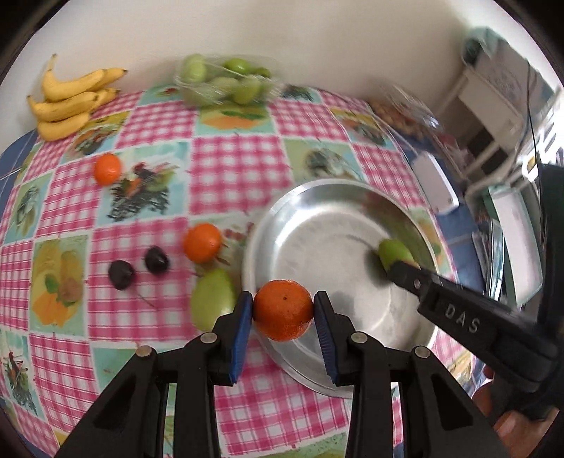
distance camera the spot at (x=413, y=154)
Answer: Depth: 0.372 meters.
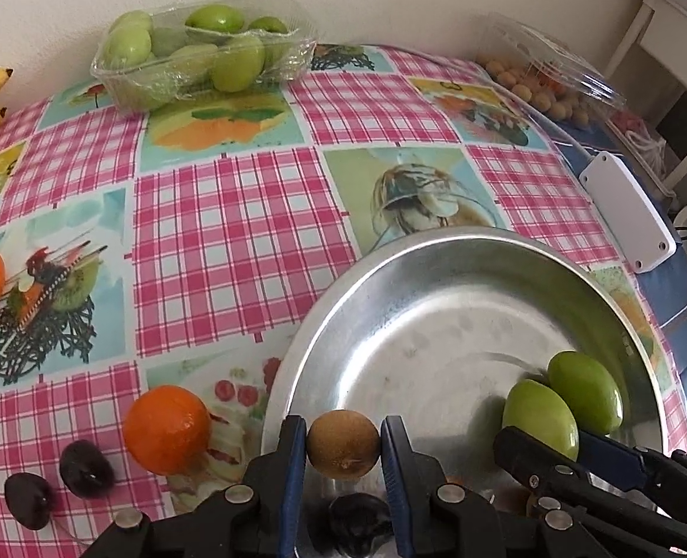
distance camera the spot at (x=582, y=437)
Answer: Depth: 0.134 meters.
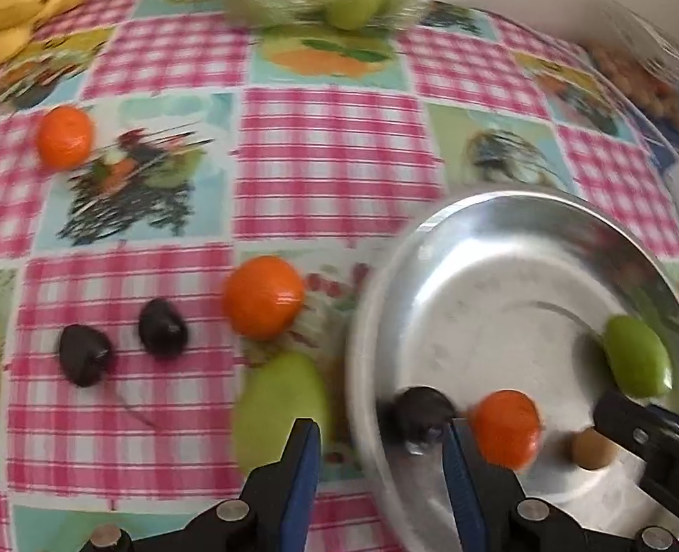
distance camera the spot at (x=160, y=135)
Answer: Depth: 0.241 meters.
